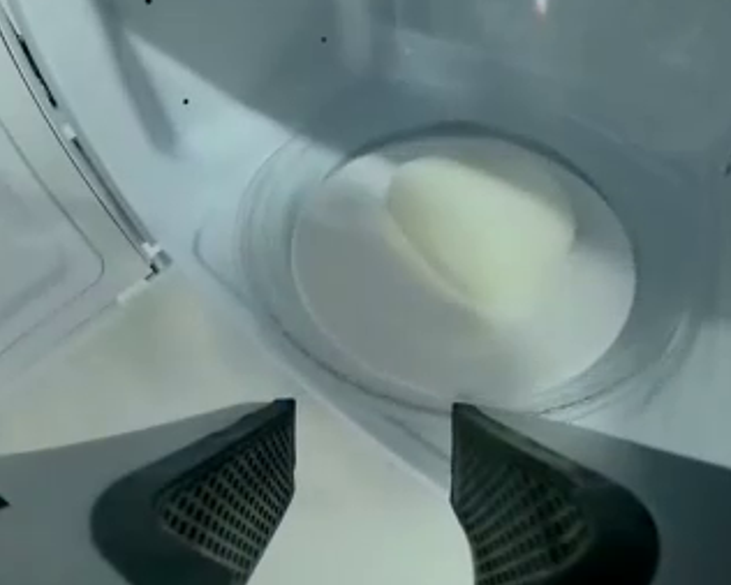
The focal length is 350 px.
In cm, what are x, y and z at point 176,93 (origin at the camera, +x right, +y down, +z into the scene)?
(-11.3, -11.2, 17.0)

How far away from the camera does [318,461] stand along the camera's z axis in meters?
0.168

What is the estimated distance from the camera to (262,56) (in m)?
0.203

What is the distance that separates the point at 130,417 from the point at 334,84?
0.280 meters

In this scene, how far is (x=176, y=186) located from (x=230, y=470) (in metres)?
0.176

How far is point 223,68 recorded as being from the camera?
0.186 metres

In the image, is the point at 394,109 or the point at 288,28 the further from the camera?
the point at 394,109

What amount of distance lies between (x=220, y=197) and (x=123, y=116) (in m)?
0.075

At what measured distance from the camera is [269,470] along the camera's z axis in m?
0.097

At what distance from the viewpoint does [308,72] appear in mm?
236

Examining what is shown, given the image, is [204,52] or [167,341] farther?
[167,341]

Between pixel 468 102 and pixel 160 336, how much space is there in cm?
28.4

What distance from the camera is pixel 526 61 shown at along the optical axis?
207 millimetres

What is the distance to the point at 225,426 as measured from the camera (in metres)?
0.089

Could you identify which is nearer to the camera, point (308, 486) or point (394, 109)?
point (308, 486)

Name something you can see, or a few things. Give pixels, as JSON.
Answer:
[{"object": "round glass plate", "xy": [336, 285]}, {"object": "food", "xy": [484, 237]}]

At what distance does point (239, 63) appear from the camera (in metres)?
0.193

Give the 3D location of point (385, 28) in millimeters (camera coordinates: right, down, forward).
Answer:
(15, -225, 247)
